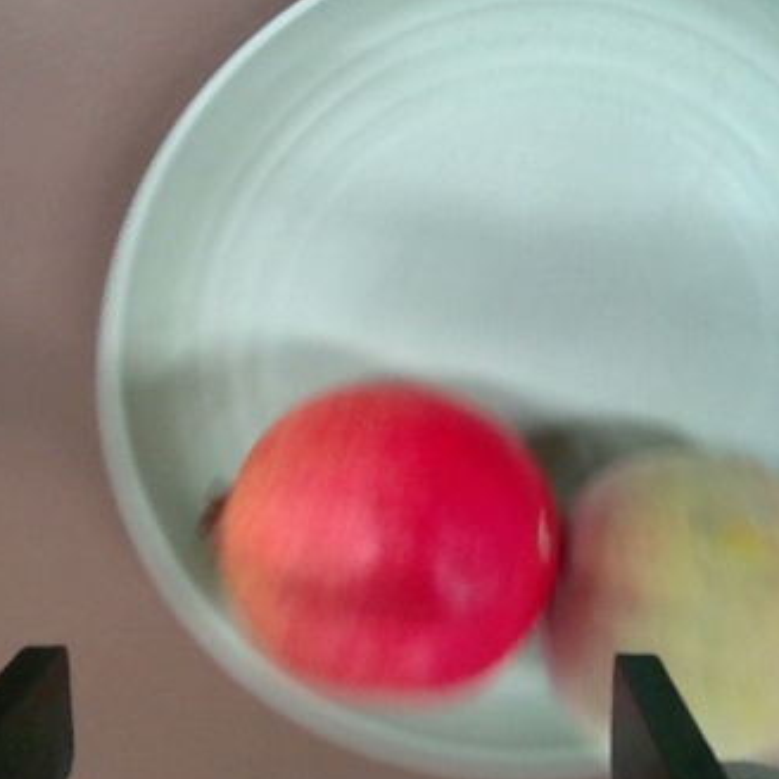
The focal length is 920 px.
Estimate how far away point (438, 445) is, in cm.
20.4
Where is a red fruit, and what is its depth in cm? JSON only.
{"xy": [385, 535], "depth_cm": 19.7}
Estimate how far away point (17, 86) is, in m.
0.239
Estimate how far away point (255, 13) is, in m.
0.236
